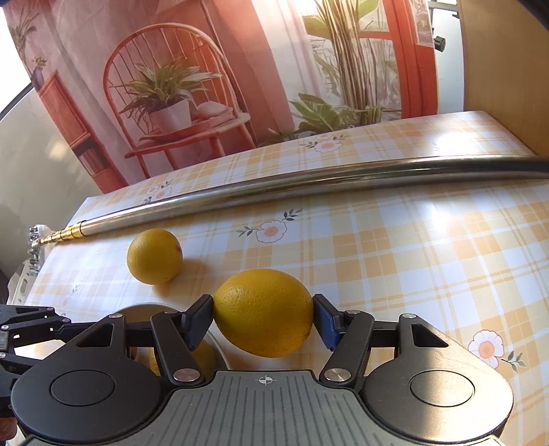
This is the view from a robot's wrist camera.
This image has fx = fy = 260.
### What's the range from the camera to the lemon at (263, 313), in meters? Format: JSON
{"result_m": 0.115}

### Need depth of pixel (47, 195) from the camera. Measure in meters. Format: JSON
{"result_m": 0.937}

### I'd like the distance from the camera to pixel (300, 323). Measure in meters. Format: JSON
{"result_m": 0.118}

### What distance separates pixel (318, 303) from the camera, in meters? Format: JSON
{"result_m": 0.120}

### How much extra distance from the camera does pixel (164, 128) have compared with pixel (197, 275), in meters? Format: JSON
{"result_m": 0.433}

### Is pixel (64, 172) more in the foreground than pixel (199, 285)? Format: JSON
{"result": false}

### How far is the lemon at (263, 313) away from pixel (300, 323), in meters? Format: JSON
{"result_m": 0.019}

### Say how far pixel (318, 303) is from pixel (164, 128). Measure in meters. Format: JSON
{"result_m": 0.744}

